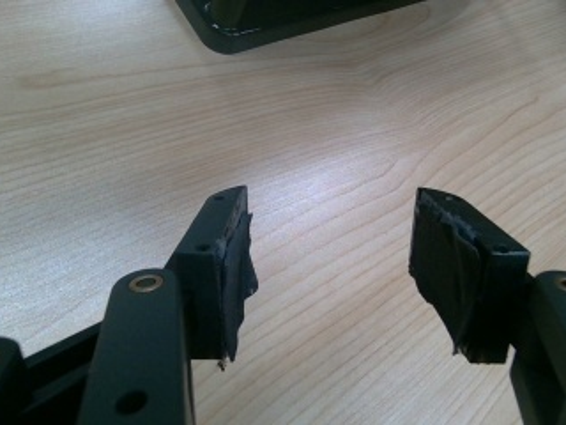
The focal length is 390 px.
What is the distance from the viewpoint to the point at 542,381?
66 mm

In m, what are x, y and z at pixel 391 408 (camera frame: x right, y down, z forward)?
(0.046, 0.083, 0.160)

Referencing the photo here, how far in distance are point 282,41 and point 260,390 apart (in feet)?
0.577

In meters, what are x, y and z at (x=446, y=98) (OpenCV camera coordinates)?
(0.105, -0.073, 0.242)

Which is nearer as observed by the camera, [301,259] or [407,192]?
[301,259]

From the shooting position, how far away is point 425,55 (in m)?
0.251

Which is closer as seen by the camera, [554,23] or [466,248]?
[466,248]

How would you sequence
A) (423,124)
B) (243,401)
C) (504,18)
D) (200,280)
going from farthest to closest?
(504,18) → (423,124) → (243,401) → (200,280)

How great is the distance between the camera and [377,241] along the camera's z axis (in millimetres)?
187

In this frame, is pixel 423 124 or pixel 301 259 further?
pixel 423 124

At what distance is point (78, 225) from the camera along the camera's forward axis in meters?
0.146

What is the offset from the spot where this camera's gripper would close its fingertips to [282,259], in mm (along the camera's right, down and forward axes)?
(-13, 18, 56)

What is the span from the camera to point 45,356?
0.065m

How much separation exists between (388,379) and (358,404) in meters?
0.018

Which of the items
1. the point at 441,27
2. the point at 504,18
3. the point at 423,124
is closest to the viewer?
the point at 423,124

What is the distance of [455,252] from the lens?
83 millimetres

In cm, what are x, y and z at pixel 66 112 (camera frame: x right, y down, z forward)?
(-8.9, -4.1, 15.9)

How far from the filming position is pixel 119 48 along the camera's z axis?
178 millimetres

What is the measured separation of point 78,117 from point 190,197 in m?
0.056

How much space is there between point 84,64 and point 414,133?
17.3 centimetres

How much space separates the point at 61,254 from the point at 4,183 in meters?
0.034

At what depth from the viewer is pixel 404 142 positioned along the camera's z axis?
0.710 ft

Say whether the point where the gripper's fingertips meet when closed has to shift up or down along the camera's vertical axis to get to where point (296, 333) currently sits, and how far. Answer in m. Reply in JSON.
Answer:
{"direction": "down", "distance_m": 0.048}

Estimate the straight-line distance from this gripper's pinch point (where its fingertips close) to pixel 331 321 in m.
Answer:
0.071

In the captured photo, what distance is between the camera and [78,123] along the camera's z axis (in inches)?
6.27

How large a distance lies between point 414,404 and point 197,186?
133 millimetres

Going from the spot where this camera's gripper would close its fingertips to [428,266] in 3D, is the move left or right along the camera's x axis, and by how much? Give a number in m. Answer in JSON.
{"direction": "right", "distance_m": 0.024}
